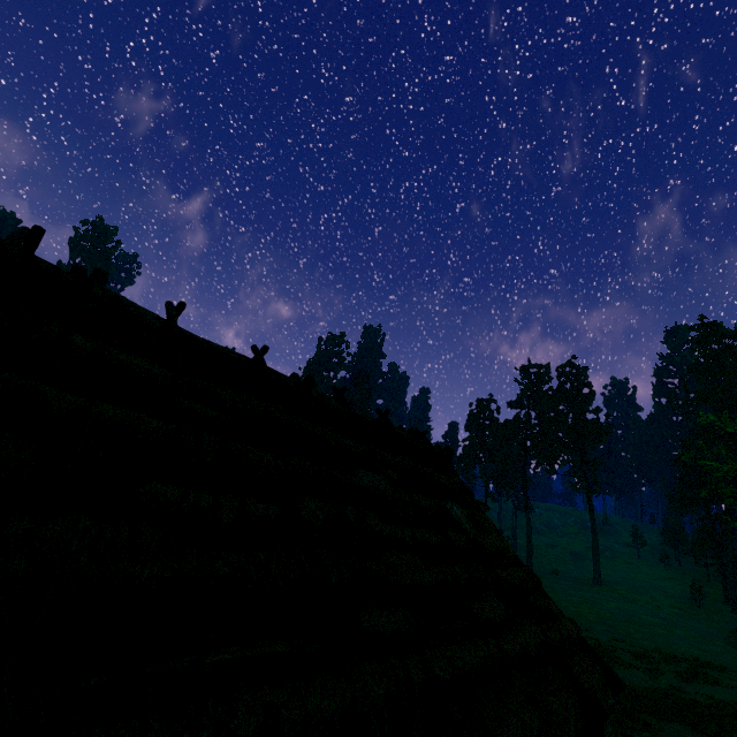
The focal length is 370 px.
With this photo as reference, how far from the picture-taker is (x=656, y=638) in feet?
99.9

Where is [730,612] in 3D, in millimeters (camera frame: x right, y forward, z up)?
(48311, 49156, -32489)

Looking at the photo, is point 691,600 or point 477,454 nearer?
point 691,600

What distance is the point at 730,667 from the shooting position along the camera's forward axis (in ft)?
82.4

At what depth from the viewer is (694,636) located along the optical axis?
3334 cm

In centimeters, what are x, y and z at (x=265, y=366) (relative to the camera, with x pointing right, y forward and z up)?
(-190, 681, 3)

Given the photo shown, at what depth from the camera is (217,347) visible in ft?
20.6

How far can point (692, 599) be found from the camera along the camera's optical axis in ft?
162

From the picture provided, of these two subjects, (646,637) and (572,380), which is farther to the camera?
(572,380)

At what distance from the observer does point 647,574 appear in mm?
64188

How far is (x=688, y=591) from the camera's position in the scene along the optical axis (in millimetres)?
56406

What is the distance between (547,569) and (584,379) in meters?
34.3

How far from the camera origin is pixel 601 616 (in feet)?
113

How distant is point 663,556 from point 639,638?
48701 mm

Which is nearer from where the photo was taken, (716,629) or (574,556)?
(716,629)

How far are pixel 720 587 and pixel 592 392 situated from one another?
35.8 meters

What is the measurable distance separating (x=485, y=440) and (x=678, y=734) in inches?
2380

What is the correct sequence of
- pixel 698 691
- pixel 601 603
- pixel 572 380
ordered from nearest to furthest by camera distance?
1. pixel 698 691
2. pixel 601 603
3. pixel 572 380

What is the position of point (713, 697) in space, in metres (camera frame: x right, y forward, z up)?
(16.28, 17.39, -15.52)

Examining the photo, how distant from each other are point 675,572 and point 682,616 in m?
24.3

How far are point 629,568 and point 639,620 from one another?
4148 cm

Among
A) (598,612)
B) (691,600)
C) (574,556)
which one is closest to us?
(598,612)

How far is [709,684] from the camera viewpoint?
19453mm
